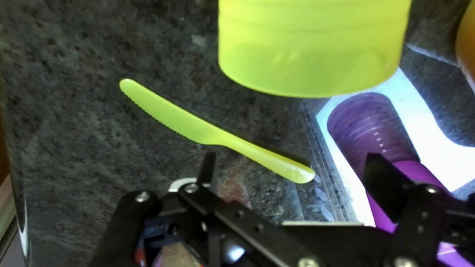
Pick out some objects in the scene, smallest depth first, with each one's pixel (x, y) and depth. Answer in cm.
- yellow plastic knife: [188, 125]; 19.5 cm
- purple marker: [363, 124]; 20.8 cm

